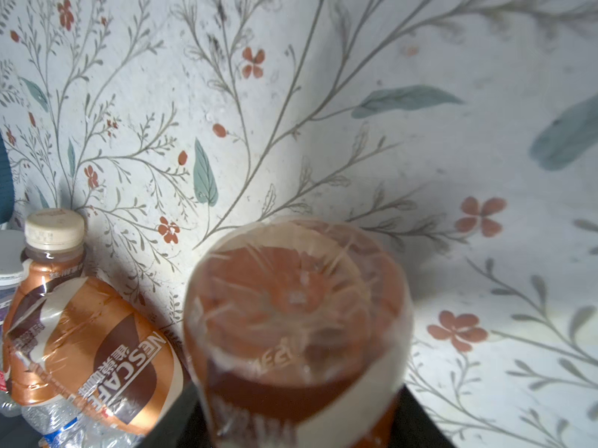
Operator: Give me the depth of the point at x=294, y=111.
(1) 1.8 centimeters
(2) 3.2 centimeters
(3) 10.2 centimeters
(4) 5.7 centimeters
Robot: 3
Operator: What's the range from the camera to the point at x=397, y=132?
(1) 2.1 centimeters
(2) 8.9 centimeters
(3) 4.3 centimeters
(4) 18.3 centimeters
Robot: 2
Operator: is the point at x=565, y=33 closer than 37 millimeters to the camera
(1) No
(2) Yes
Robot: 1
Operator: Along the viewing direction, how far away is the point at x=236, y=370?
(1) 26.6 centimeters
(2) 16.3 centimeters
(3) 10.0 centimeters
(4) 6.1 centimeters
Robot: 4
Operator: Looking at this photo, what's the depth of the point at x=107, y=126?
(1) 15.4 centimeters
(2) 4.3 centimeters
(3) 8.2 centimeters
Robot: 1
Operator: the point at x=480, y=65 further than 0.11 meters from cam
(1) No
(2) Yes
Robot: 1
